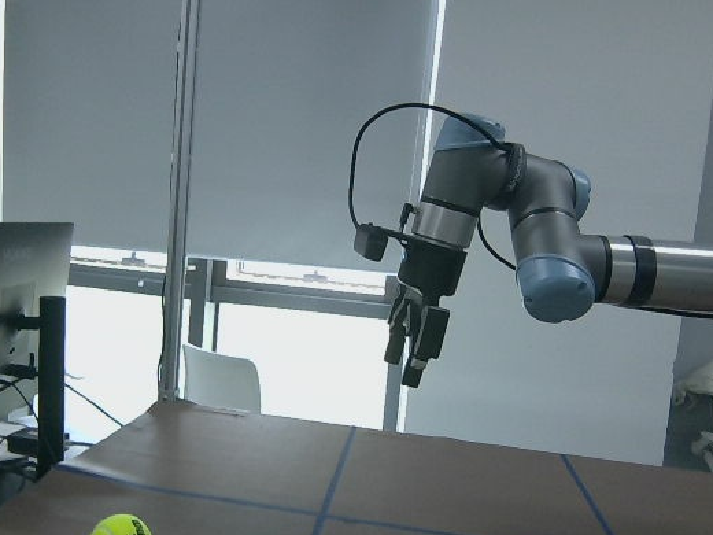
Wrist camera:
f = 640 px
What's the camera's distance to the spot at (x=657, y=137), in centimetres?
226 centimetres
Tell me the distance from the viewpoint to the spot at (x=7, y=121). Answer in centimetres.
254 centimetres
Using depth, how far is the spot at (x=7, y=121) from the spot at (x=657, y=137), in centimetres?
247 centimetres
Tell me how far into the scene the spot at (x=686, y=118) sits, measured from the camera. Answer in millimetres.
2247 millimetres
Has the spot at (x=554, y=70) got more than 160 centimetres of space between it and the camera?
yes
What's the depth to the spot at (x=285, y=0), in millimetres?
2414 millimetres
